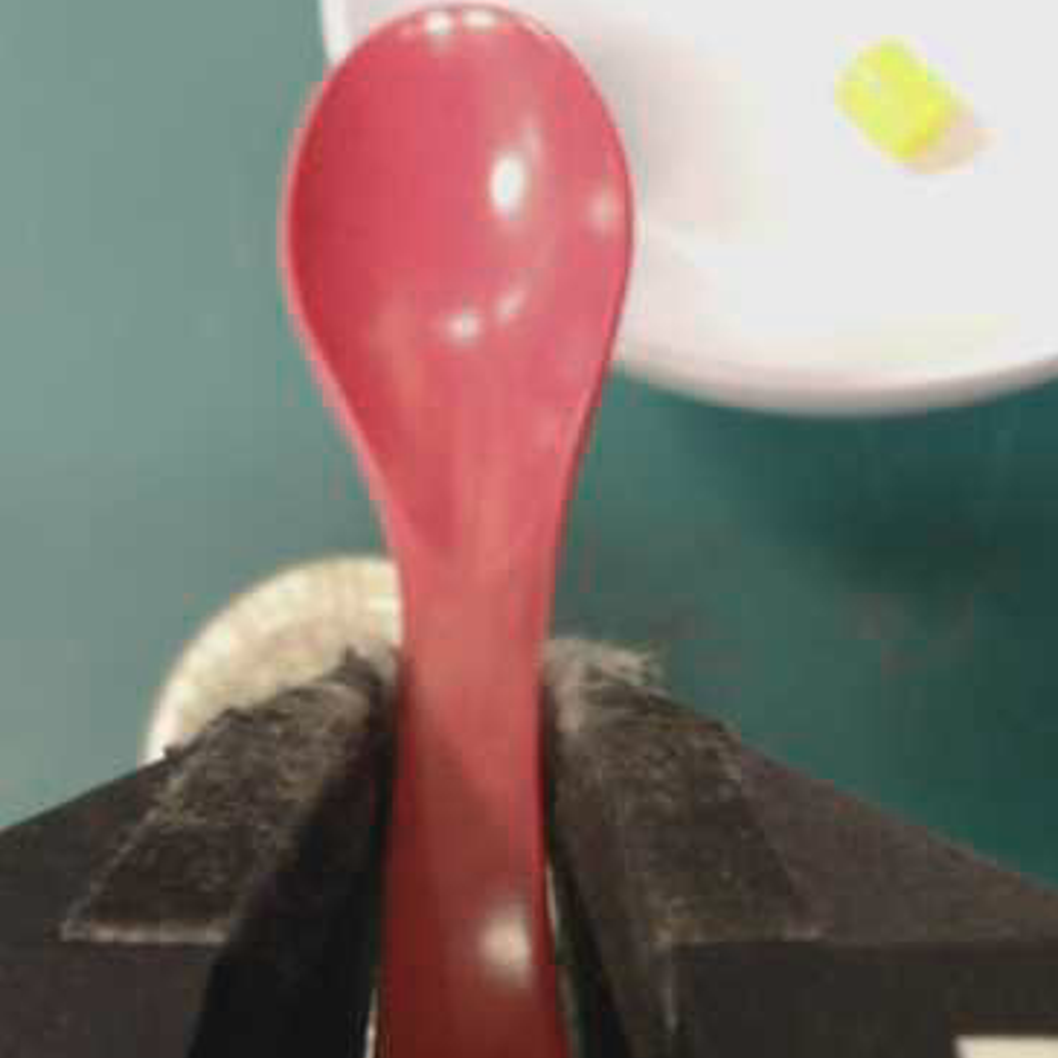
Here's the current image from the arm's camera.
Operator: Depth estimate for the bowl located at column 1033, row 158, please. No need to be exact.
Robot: That's 30 centimeters.
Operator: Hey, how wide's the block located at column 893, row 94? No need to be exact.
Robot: Just about 2 centimeters.
